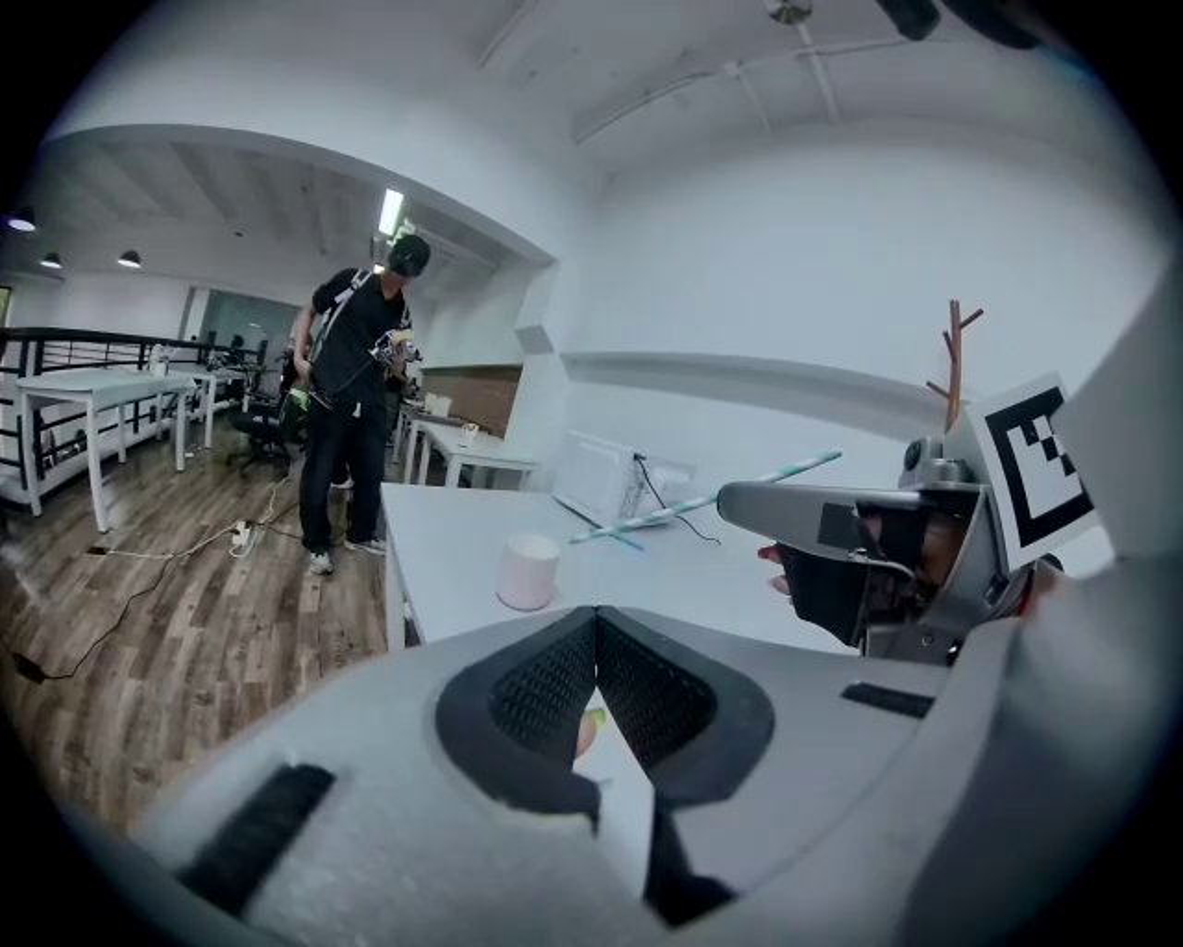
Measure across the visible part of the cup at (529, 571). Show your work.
Physical size ≈ 7.8 cm
Edge pixels: (500, 568), (555, 575)
Apparent size = √((555 - 500)² + (575 - 568)²) = 55 px
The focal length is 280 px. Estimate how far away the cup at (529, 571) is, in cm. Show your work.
Distance = focal length · physical size / apparent size = 280 · 7.8 / 55 = 39.7 cm
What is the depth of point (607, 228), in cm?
165.3
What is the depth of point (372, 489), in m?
1.277
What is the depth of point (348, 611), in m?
0.931
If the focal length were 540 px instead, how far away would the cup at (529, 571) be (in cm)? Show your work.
Distance = focal length · physical size / apparent size = 540 · 7.8 / 55 = 76.6 cm
